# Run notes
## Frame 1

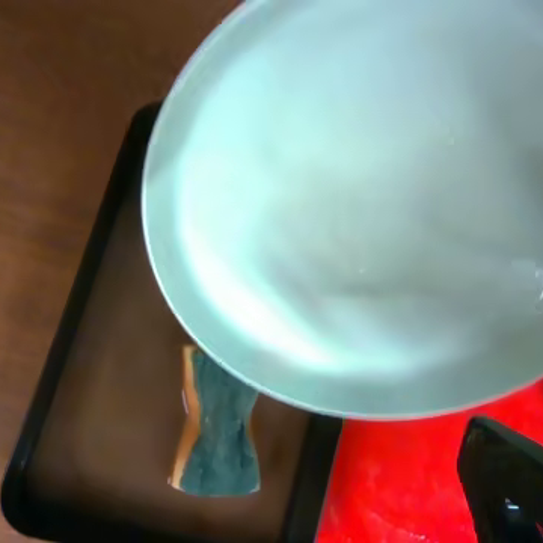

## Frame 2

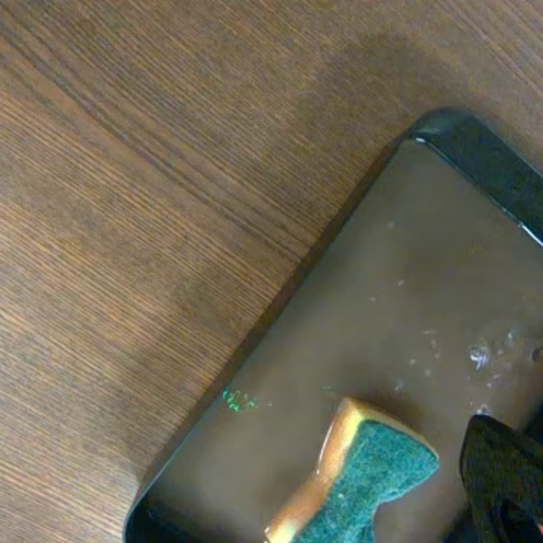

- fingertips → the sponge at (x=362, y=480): 0.19 m
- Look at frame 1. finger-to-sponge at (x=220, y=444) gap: 0.22 m
